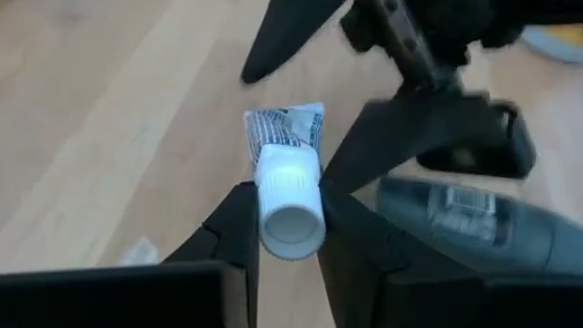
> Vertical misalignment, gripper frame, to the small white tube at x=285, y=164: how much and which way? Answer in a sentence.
You need 1 cm up.
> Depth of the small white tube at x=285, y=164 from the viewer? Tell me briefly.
About 10 cm.
